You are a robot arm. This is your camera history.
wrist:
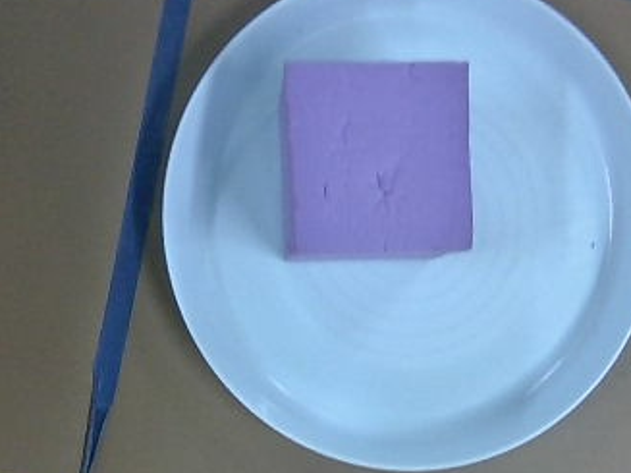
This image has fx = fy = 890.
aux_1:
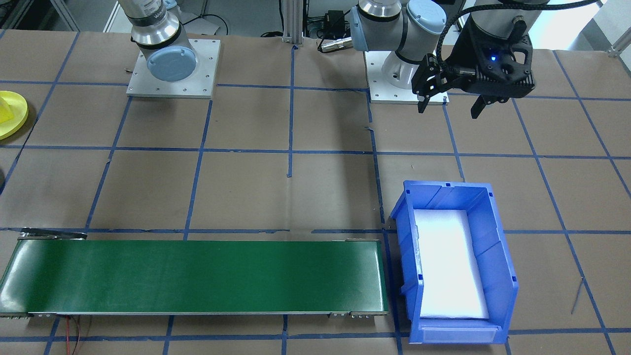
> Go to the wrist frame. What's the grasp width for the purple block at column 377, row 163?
60 mm.
